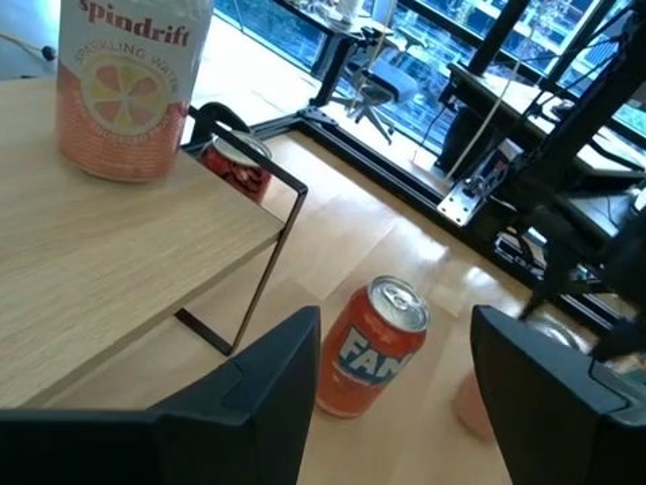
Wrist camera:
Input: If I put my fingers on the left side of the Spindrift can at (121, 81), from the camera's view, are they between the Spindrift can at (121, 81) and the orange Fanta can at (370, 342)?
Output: no
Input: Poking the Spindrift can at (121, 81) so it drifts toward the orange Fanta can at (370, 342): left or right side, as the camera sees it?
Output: left
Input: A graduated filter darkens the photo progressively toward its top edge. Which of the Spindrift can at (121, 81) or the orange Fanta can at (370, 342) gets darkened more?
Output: the Spindrift can
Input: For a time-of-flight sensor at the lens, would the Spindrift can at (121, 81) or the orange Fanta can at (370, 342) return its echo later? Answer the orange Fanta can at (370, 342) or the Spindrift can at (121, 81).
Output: the orange Fanta can
